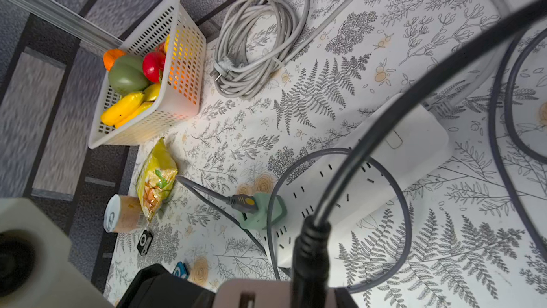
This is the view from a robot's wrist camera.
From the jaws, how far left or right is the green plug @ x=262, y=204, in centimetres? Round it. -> Left 1 centimetre.
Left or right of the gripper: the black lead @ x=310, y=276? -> Right.
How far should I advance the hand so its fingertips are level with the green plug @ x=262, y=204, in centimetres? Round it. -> 18 centimetres.
